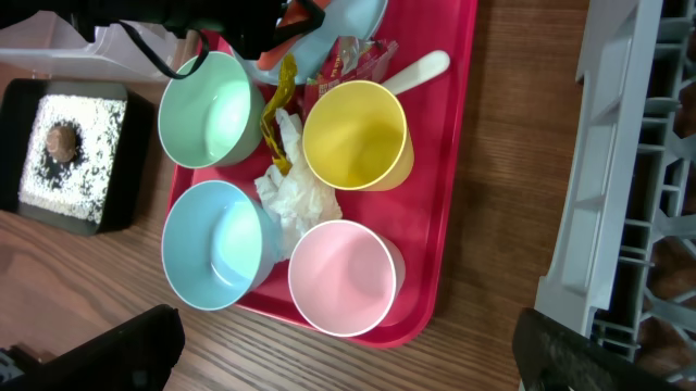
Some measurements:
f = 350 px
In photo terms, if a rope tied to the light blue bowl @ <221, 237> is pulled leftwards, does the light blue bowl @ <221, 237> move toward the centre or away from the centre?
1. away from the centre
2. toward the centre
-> 1
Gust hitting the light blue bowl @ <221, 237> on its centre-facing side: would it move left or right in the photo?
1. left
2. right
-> 1
